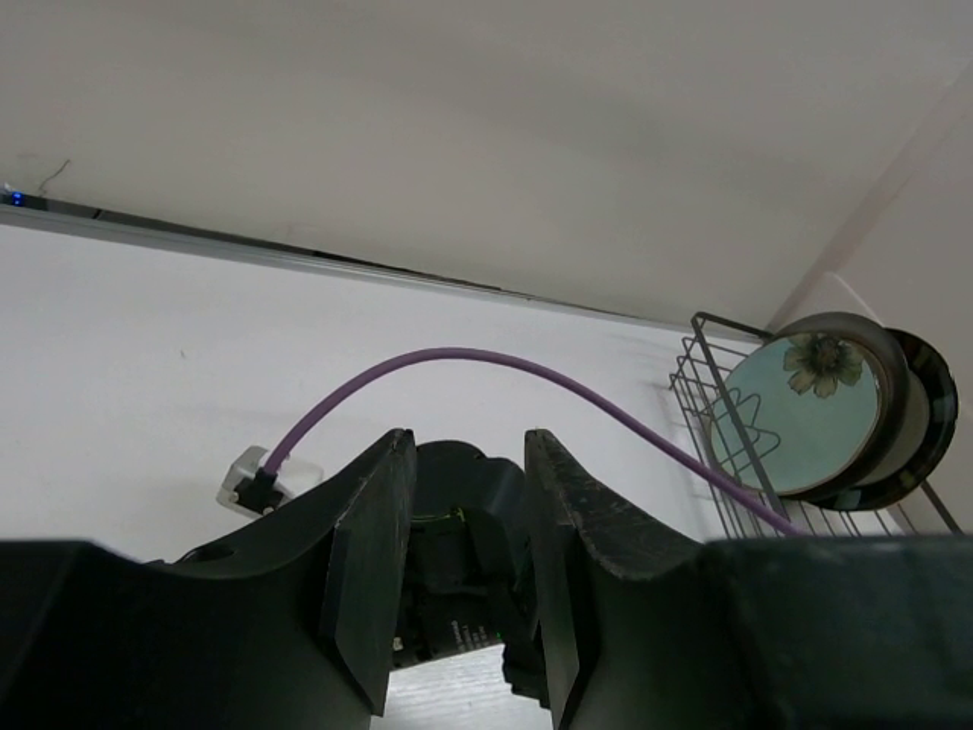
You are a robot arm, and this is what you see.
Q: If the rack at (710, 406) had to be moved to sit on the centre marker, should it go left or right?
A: left
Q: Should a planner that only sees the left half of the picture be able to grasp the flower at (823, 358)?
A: no
